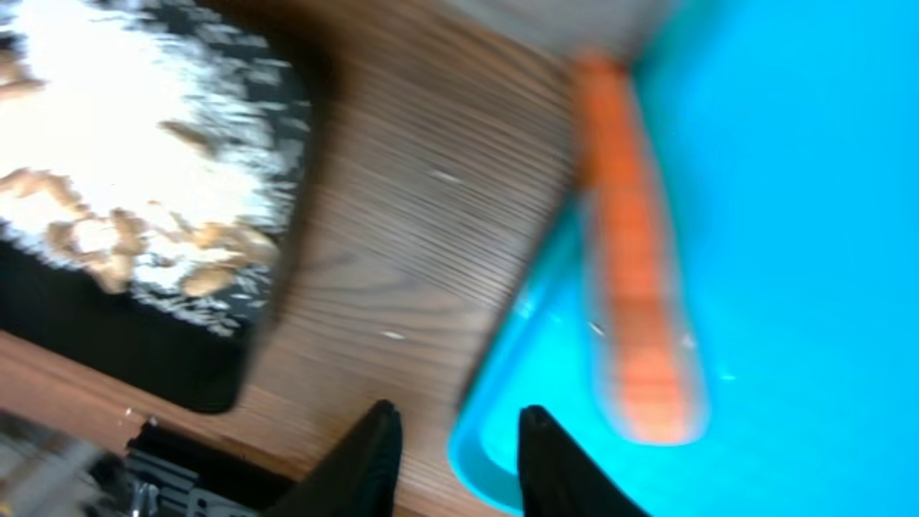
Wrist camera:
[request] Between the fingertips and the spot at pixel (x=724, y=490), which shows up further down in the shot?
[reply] the spot at pixel (x=724, y=490)
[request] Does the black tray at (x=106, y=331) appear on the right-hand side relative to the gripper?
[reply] no
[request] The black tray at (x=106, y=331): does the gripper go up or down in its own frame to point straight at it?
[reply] down
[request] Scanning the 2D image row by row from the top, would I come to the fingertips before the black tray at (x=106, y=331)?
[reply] no
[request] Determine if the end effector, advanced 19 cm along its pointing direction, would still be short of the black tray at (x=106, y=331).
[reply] no
